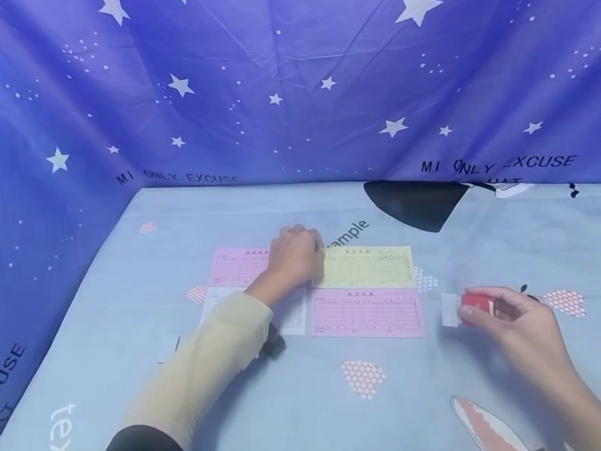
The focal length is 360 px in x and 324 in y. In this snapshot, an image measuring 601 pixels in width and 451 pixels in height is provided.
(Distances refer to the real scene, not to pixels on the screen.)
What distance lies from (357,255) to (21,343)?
0.53 m

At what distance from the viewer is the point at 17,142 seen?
508 millimetres

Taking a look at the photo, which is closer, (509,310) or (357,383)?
(509,310)

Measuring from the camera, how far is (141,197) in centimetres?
76.9

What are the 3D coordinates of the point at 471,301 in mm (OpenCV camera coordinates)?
(205, 100, 446)

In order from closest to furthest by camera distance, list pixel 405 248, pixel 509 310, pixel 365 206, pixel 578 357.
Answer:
pixel 509 310
pixel 578 357
pixel 405 248
pixel 365 206

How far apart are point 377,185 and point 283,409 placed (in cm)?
45.5

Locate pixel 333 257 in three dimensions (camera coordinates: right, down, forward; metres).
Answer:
(0.056, 0.061, 0.629)

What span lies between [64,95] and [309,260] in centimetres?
49.5

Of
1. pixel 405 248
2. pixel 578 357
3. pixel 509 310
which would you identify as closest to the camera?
pixel 509 310

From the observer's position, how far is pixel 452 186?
2.293 feet

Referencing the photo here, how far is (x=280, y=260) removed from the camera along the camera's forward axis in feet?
1.78

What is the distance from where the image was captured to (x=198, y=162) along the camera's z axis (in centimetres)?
70.0

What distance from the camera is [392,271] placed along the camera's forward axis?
606 mm

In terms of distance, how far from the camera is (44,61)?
0.51 metres

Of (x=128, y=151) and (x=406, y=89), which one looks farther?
(x=128, y=151)

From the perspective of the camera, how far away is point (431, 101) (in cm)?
54.4

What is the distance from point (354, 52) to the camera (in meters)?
0.45

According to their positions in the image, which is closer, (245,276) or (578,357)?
(578,357)

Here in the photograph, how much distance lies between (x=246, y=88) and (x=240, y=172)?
0.731 ft

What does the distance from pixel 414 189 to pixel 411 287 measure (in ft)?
0.73

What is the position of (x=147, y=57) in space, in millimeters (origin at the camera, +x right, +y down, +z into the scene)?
(-228, -277, 514)

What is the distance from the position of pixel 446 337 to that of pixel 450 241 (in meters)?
0.18
